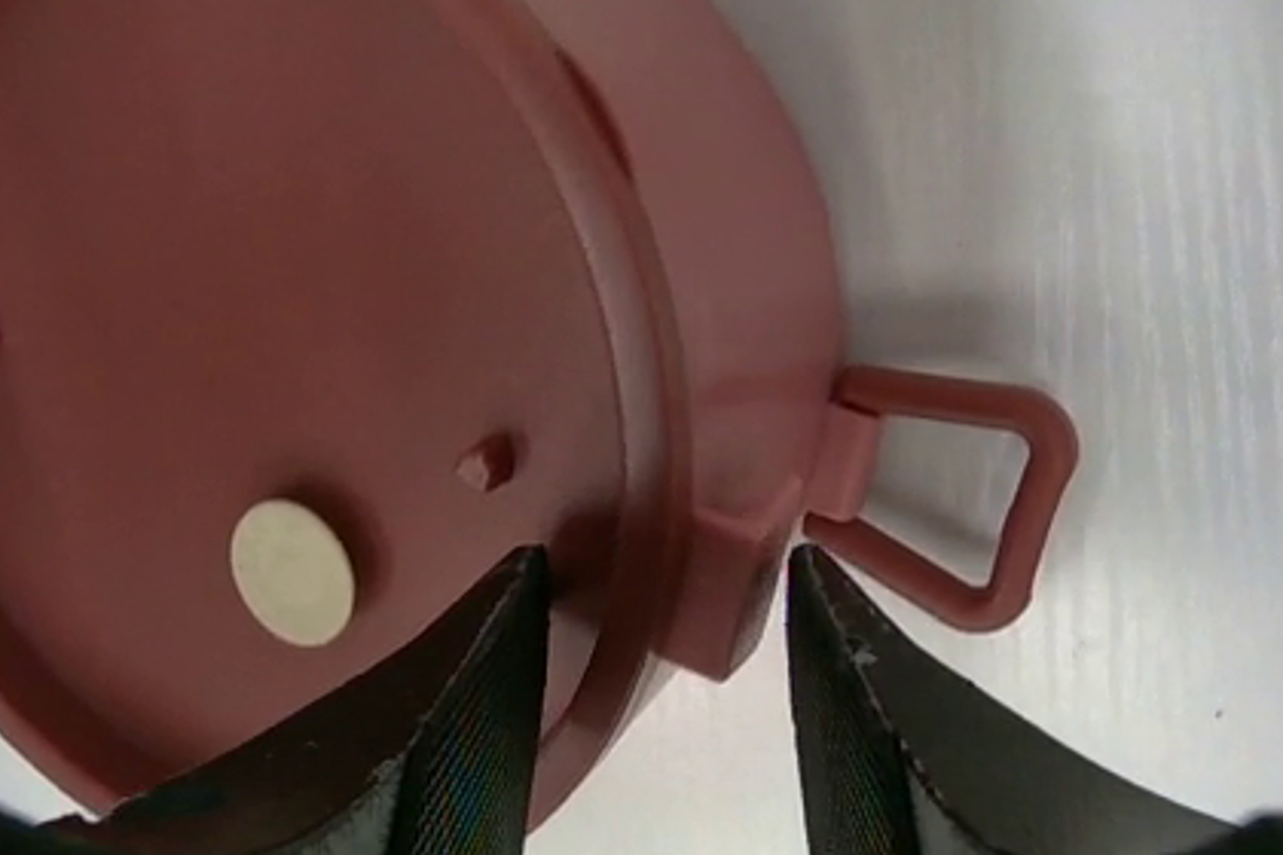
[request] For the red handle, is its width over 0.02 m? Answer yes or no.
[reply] yes
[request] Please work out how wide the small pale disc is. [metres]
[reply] 0.020
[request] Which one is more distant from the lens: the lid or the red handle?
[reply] red handle
